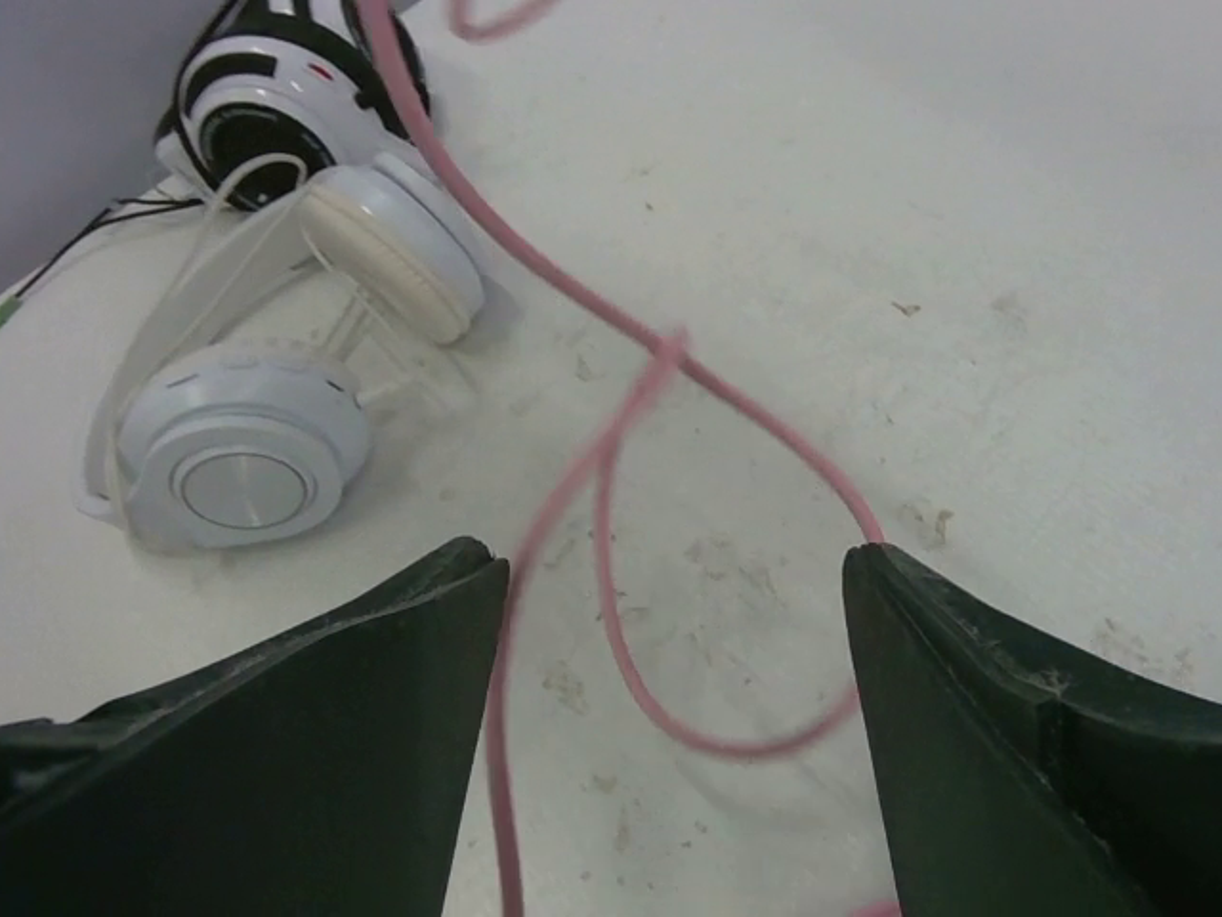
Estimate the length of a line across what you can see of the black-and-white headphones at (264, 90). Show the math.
Real span ≈ 10.1 cm
Edges: (172, 102), (379, 77)
Apparent span = √((379 - 172)² + (102 - 77)²) = 209 px
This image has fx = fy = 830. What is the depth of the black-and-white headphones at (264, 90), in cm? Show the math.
Depth = focal length × real span / apparent span = 830 × 10.1 / 209 = 40.1 cm
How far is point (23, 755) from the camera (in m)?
0.043
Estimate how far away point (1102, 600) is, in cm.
25.1
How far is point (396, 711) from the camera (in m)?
0.097
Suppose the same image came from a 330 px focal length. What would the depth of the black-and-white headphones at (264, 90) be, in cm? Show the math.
Depth = focal length × real span / apparent span = 330 × 10.1 / 209 = 15.9 cm
